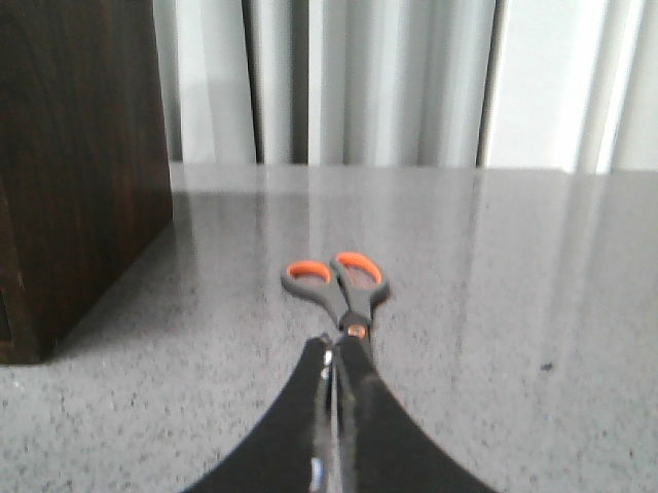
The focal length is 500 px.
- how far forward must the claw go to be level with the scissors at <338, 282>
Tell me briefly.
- Around 24.9 centimeters forward.
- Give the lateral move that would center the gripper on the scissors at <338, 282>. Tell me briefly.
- Roughly 0.7 centimeters right.
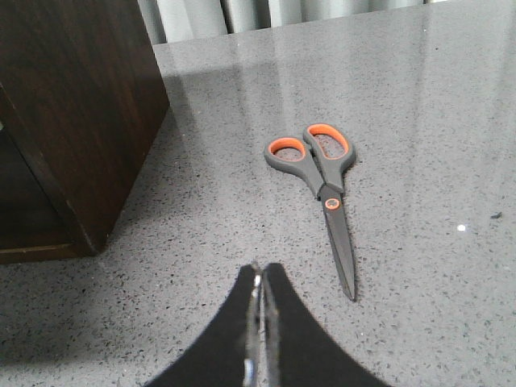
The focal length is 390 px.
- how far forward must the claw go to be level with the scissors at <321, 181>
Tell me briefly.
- Around 20.5 centimeters forward.
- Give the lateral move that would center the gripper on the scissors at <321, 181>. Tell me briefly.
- Roughly 5.2 centimeters right.
